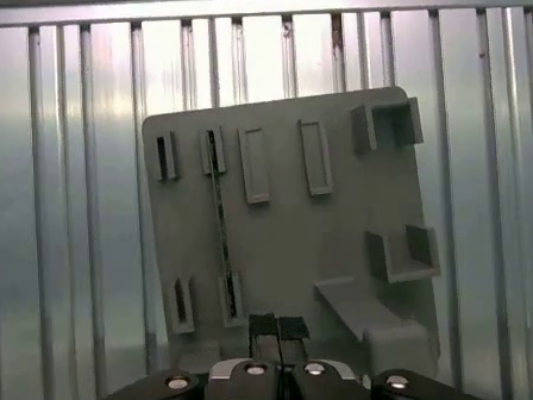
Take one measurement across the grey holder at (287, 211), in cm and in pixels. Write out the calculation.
Actual size ≈ 19.8 cm
Edges: (158, 260), (428, 228)
Apparent size = √((428 − 158)² + (260 − 228)²) = 272 px
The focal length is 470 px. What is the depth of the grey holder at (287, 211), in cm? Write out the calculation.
Depth = focal length × actual size ÷ apparent size = 470 × 19.8 ÷ 272 = 34.2 cm
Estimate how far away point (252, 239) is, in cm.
35.8
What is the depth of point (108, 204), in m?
0.363
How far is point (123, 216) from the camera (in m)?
0.364
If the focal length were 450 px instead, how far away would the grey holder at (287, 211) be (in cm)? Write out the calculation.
Depth = focal length × actual size ÷ apparent size = 450 × 19.8 ÷ 272 = 32.8 cm
